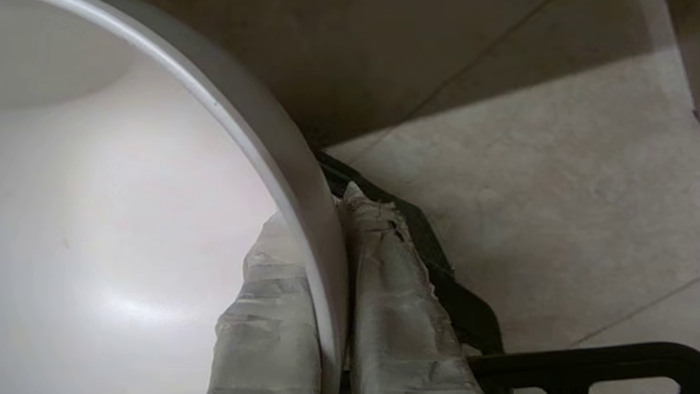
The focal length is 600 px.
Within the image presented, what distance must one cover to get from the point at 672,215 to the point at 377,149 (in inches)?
12.36

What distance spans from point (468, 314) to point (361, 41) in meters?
0.322

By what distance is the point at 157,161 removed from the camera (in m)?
0.125

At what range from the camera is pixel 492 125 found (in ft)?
2.171

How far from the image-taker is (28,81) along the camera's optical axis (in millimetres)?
113

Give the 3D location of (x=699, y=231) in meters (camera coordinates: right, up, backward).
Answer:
(0.359, -0.038, -0.654)

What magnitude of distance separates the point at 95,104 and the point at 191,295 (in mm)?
48

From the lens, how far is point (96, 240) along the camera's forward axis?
0.437 feet

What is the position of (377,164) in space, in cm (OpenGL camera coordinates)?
(3.0, 3.6, -69.9)

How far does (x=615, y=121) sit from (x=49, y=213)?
614mm

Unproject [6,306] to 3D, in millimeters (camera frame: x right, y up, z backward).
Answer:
(-79, -25, -127)

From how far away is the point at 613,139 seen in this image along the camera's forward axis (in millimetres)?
643

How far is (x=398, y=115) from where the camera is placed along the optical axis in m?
0.677

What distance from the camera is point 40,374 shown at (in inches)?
5.01

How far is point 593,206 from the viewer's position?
0.667 metres

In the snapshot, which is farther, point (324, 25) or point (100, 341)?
point (324, 25)

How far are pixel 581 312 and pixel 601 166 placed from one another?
17.2 cm

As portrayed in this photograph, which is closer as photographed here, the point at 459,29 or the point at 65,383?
the point at 65,383

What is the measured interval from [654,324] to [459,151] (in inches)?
11.51

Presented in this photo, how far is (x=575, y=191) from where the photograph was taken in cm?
66.6

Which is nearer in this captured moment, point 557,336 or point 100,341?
point 100,341
